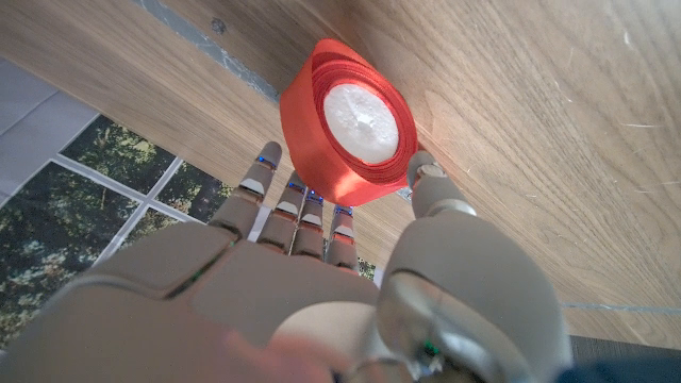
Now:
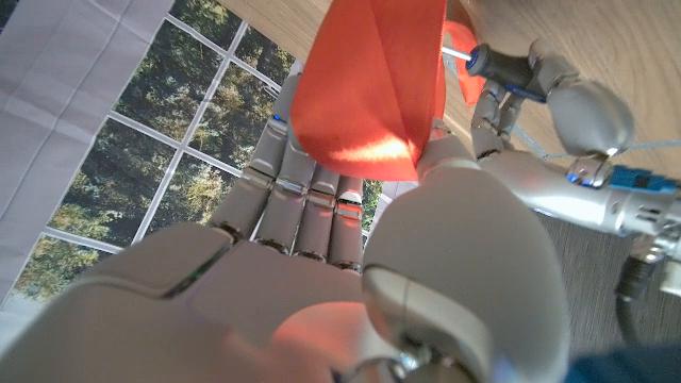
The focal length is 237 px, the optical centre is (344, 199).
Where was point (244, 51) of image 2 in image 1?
[172, 193]
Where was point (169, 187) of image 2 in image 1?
out of view
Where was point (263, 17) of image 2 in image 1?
[201, 156]
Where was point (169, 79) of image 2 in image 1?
[31, 245]
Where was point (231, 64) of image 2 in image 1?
[149, 211]
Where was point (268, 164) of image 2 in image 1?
moved
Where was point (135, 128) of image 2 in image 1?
out of view
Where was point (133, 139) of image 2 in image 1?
out of view
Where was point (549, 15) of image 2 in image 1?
[577, 193]
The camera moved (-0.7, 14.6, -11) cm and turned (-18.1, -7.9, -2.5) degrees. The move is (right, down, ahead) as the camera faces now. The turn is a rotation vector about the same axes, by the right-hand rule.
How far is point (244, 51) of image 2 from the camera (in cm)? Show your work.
In image 1: (172, 193)
Lens distortion: small, but non-square pixels can throw off triangulation
Depth by eye ≈ 50.3 cm
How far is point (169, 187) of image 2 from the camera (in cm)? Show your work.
In image 1: out of view, so can't triangulate
Depth by eye ≈ 44.5 cm
